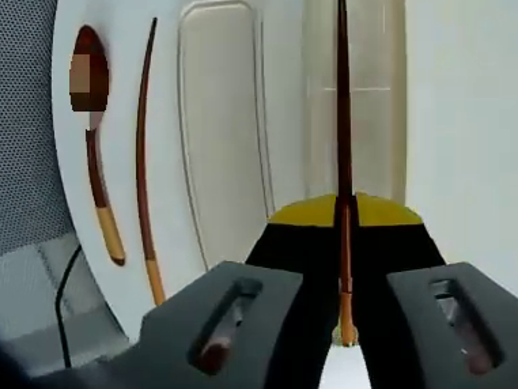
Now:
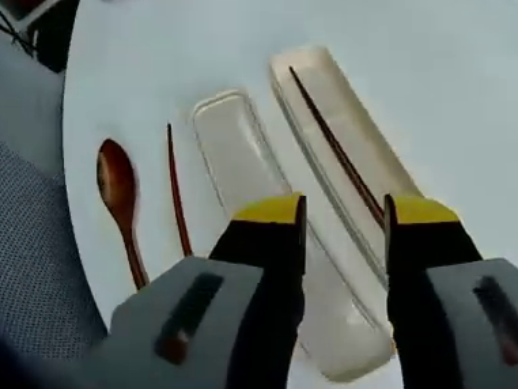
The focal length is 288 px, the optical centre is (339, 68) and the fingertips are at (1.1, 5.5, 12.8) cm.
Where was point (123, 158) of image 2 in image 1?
[99, 50]
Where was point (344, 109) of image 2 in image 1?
[385, 79]
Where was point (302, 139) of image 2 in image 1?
[307, 97]
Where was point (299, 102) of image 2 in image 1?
[328, 45]
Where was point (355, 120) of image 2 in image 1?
[389, 104]
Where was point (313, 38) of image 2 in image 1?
out of view
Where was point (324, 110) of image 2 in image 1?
[356, 70]
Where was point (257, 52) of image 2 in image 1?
out of view
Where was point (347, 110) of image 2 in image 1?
[387, 83]
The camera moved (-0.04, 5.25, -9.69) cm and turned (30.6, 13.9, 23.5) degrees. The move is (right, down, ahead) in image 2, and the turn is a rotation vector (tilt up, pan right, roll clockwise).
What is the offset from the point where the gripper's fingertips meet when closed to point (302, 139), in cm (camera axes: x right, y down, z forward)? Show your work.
Same point in image 1: (307, 97)
Lens distortion: small
Without the rotation = (307, 97) rotated by (-30.6, -13.9, -23.5) degrees = (273, 317)
Parallax in y = 317 - 139 = 178 px
Pixels from centre = 317 - 68 = 249 px
Depth = (focal length × move down - pixels from centre × move ahead) / parallax = (288 × 5.25 - 249 × (-9.69)) / 178 = (1512 - (-2412.81)) / 178 = 3924.81 / 178 = 22.0 cm
Right of the camera ≈ -2.9 cm
Down from the camera ≈ 5.6 cm
From the fingertips = (right, down, depth) - fingertips = (-2.9, 5.6, 22.0) - (1.1, 5.5, 12.8) = (-4.0, 0.1, 9.2) cm
Would the fingertips close on that exact spot? no
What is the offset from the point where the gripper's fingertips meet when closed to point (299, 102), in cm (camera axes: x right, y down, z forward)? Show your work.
Same point in image 1: (328, 45)
Lens distortion: small
Without the rotation = (328, 45) rotated by (-30.6, -13.9, -23.5) degrees = (276, 231)
Parallax in y = 231 - 102 = 129 px
Pixels from centre = 231 - 68 = 163 px
Depth = (focal length × move down - pixels from centre × move ahead) / parallax = (288 × 5.25 - 163 × (-9.69)) / 129 = (1512 - (-1579.47)) / 129 = 3091.47 / 129 = 24.0 cm
Right of the camera = (x - centre x) × depth / focal length = (299 - 339) × 24.0 / 288 = -3.3 cm
Down from the camera = (y - centre y) × depth / focal length = (102 - 68) × 24.0 / 288 = 2.8 cm
From the fingertips = (right, down, depth) - fingertips = (-3.3, 2.8, 24.0) - (1.1, 5.5, 12.8) = (-4.4, -2.7, 11.2) cm
Would the fingertips close on that exact spot? no
